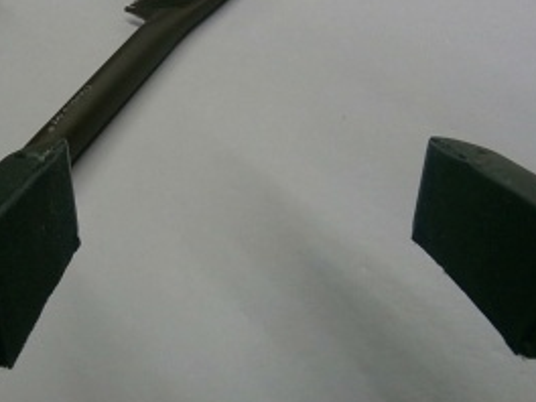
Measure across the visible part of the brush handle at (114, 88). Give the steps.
True span ~ 2.0 cm
Edge pixels: (96, 71), (127, 101)
Span in pixels = sqrt((127 - 96)**2 + (101 - 71)**2) = 43 px
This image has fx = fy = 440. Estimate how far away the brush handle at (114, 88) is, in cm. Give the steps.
Distance = focal length * true span / span in pixels = 440 * 2.0 / 43 = 20.5 cm
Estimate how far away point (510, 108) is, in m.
0.16
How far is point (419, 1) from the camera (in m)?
0.20
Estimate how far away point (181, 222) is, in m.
0.17
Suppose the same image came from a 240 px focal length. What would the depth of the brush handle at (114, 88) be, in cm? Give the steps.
Distance = focal length * true span / span in pixels = 240 * 2.0 / 43 = 11.2 cm
